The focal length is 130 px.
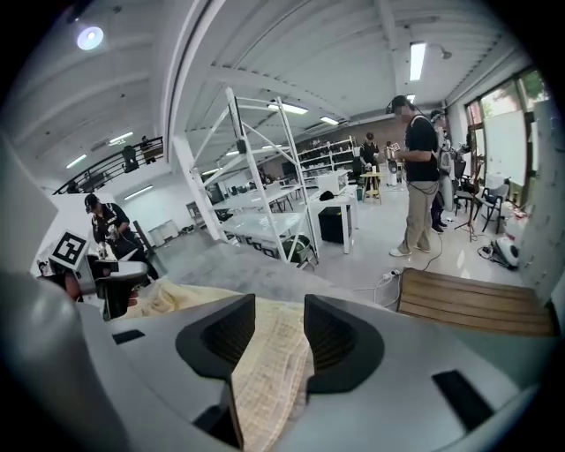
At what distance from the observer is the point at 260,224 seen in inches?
70.66

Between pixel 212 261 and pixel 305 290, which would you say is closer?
pixel 305 290

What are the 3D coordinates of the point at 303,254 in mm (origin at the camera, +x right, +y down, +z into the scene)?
(283, 290, 1521)

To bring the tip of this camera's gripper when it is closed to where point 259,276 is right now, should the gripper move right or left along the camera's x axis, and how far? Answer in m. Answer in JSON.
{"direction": "left", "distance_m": 0.034}

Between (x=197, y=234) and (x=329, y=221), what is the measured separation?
3920 mm

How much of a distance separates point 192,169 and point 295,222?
2230 millimetres

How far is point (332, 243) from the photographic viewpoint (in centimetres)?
199.2

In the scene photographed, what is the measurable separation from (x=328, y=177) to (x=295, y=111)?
229.0 cm

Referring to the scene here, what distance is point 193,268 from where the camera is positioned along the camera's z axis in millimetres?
376

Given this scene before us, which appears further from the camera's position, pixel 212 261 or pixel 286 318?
pixel 212 261

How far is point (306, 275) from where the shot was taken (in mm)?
234

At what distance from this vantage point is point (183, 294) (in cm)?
24.1

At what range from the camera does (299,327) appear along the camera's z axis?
0.140 metres

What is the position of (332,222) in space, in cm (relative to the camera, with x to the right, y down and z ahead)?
(75.2, -9.7, 179.7)

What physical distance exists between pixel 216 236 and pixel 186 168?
1.527 metres

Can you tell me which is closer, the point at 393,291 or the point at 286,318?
the point at 286,318

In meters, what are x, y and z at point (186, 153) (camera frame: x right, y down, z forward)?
(-1.795, -1.496, 2.078)

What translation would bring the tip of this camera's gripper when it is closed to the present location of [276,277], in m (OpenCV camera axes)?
(0.003, 0.040, 0.144)

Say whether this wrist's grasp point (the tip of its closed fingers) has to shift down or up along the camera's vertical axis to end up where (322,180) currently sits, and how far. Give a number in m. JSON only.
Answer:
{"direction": "up", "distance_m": 0.675}

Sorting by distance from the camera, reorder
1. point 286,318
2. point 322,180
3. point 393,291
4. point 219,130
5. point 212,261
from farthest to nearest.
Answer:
point 322,180
point 219,130
point 393,291
point 212,261
point 286,318

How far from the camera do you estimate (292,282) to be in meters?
0.229

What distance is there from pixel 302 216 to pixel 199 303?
1365 mm

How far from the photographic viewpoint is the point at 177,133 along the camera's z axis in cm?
183.3

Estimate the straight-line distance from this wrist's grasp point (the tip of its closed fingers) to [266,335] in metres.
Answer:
0.095

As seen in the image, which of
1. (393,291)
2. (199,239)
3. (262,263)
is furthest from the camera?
(199,239)

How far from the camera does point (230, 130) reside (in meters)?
1.248

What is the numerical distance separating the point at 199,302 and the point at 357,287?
4.735 ft
